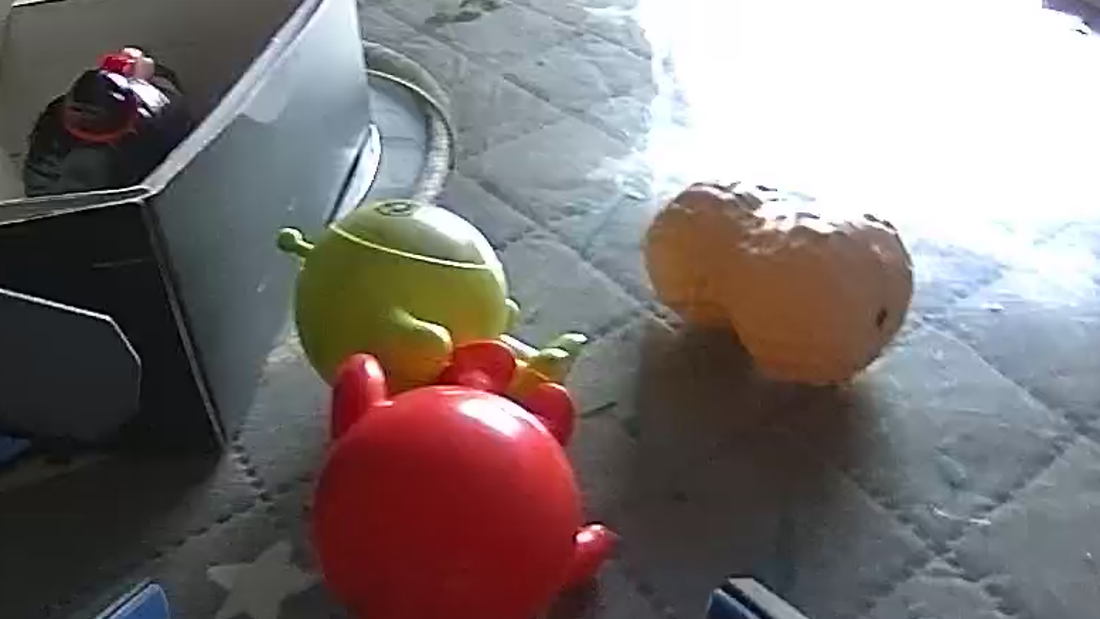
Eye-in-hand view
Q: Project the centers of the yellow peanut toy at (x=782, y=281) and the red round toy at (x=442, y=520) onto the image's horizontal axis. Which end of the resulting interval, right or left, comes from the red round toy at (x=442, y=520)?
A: left
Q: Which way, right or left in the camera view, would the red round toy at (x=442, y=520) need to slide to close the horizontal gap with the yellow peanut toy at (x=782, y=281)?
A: right
